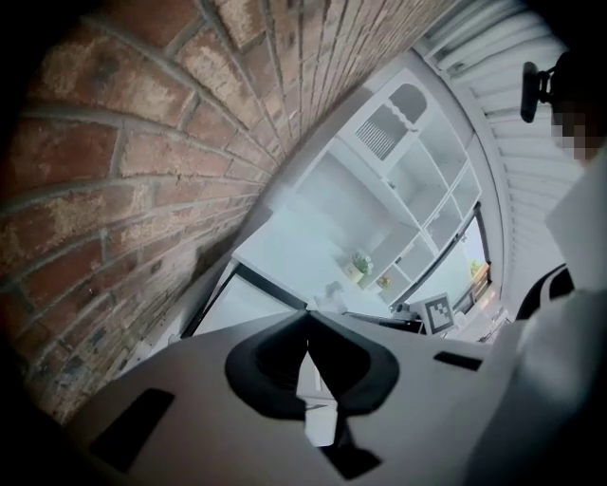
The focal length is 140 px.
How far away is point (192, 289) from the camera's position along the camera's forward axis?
541mm

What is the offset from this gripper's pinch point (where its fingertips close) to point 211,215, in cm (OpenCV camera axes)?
(-27.6, -12.9, 25.8)

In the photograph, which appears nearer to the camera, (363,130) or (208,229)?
(208,229)

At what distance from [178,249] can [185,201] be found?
0.147 m

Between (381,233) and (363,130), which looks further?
(381,233)

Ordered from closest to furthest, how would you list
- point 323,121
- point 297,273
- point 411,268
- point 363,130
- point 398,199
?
1. point 297,273
2. point 363,130
3. point 398,199
4. point 323,121
5. point 411,268

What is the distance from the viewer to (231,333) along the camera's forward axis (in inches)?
2.63

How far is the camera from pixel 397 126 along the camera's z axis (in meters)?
0.500

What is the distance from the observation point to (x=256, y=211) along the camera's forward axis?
940 millimetres

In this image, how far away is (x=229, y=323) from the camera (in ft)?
1.156

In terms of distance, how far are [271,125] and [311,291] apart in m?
0.489

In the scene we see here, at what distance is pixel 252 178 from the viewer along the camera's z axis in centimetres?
48.5

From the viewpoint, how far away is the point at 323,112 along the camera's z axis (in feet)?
1.872

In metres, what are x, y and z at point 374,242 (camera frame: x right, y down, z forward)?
(0.522, 0.003, 1.015)

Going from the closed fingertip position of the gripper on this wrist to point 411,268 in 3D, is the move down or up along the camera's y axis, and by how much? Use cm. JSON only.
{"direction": "down", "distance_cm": 13.5}

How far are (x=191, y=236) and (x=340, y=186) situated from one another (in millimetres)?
837

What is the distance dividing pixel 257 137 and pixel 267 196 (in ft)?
2.082

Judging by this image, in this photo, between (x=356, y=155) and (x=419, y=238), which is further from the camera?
(x=419, y=238)

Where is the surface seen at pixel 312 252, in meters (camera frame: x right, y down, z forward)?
(0.040, 0.056, 0.733)

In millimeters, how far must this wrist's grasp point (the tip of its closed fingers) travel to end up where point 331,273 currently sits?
595

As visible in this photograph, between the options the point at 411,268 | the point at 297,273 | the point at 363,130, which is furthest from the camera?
the point at 411,268

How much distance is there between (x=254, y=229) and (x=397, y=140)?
0.996m

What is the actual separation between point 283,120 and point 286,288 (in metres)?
0.473

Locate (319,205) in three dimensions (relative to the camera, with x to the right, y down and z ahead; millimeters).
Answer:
(94, -240, 917)

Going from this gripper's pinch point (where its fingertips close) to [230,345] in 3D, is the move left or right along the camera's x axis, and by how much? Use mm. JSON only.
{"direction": "left", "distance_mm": 44}

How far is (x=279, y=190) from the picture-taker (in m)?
0.905

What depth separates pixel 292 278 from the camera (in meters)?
0.424
